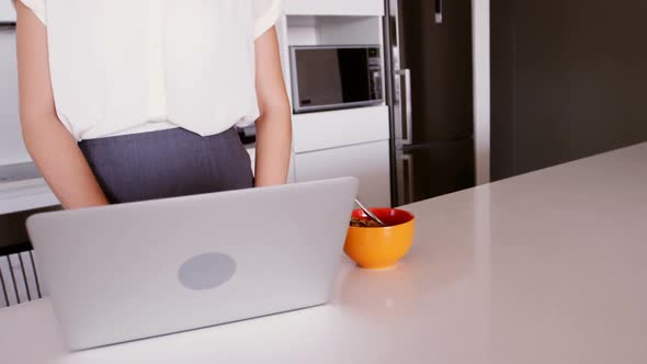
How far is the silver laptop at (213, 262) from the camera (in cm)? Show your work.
Endpoints: (37, 262), (348, 227)
Physical size ~ 32.8 cm
Size in the image = sqrt((348 - 37)**2 + (262 - 227)**2) = 313 px
Focal length ~ 580 px
Depth = focal length * physical size / size in the image = 580 * 32.8 / 313 = 60.8 cm
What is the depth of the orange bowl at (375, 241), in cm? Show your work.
Endpoints: (345, 237), (414, 237)
Physical size ~ 9.9 cm
Size in the image = 414 - 345 = 69 px
Depth = focal length * physical size / size in the image = 580 * 9.9 / 69 = 83.2 cm
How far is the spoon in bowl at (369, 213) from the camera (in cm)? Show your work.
Endpoints: (354, 198), (383, 225)
Physical size ~ 6.3 cm
Size in the image = sqrt((383 - 354)**2 + (225 - 198)**2) = 40 px
Depth = focal length * physical size / size in the image = 580 * 6.3 / 40 = 91.3 cm
